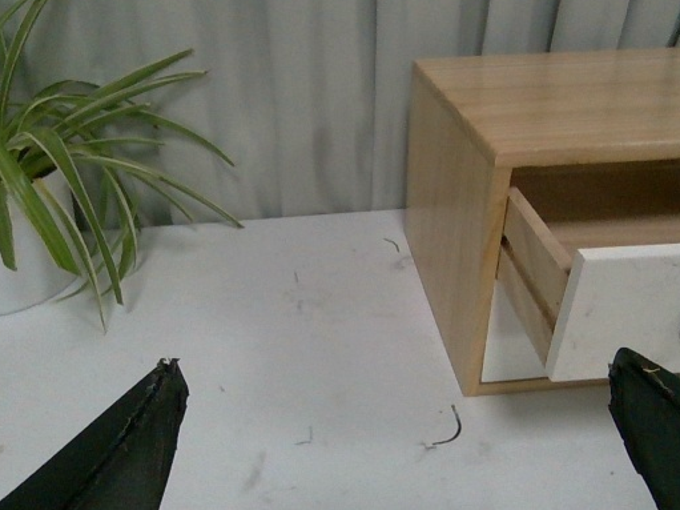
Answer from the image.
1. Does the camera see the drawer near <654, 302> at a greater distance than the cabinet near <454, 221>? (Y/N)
N
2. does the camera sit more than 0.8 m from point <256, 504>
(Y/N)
N
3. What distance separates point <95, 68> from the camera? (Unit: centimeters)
56.2
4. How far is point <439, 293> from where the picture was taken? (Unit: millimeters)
487
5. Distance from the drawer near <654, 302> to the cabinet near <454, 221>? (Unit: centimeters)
17.8
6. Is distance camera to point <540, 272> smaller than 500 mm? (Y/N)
Y
